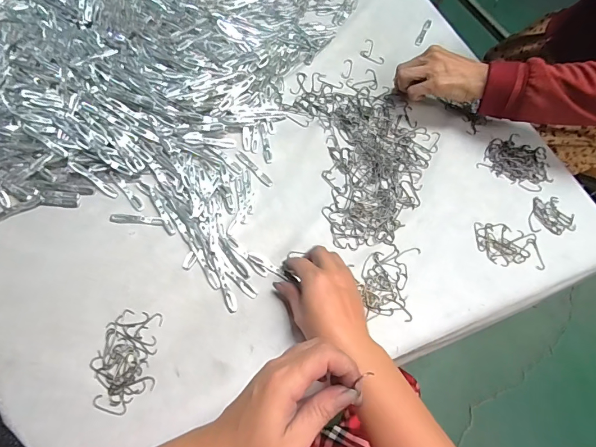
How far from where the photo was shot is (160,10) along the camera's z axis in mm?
613

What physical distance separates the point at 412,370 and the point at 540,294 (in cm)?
80.8

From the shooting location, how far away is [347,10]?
668mm

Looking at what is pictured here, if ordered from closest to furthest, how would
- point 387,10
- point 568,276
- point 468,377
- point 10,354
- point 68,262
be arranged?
point 10,354, point 68,262, point 568,276, point 387,10, point 468,377

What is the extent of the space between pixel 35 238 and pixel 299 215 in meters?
0.308

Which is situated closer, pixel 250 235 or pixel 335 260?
pixel 335 260

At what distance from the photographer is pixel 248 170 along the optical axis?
498 mm

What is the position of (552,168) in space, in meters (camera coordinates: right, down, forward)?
(0.373, -0.081, 0.543)

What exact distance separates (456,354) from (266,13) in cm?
104.6

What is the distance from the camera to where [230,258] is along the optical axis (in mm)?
441

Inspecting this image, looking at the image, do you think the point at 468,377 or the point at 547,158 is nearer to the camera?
the point at 547,158

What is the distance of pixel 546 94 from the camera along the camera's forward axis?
46.5 cm

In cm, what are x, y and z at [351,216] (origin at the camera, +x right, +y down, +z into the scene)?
(7.0, -0.9, 48.1)

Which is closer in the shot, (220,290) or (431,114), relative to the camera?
(220,290)

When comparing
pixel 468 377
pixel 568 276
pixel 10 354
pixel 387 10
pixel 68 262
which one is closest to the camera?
pixel 10 354

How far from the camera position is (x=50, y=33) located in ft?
1.821

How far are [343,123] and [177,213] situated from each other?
271mm

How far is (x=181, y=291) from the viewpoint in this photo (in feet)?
1.381

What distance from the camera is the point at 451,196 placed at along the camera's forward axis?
505 mm

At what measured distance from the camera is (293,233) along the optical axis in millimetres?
465

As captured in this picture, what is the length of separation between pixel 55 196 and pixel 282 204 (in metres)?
0.281

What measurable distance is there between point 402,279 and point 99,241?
1.193 ft

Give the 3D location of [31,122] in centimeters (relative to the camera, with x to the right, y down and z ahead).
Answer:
(-34.1, -13.0, 47.3)
